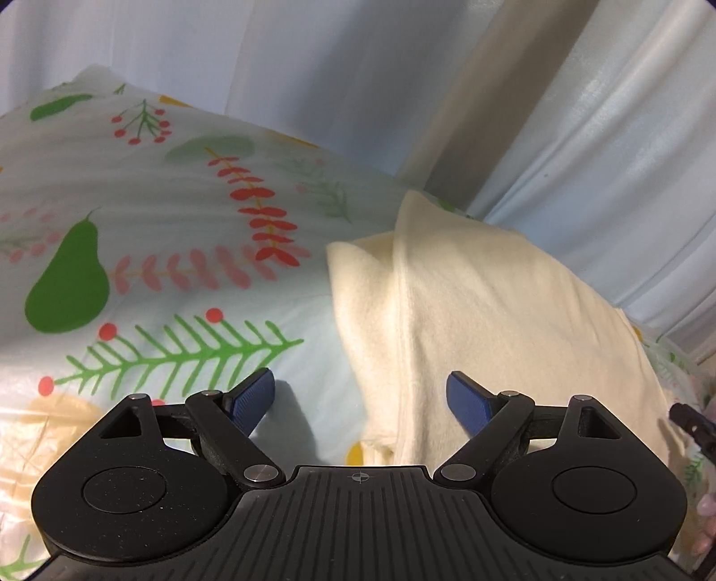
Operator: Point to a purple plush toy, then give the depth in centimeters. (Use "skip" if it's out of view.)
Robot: skip
Operator: Let me check the distance from pixel (195, 94) to pixel (330, 57).
Robot: Around 16.9 cm.
Operator: Give the depth of pixel (112, 290) relative to the camera.
Robot: Around 14.9 cm.
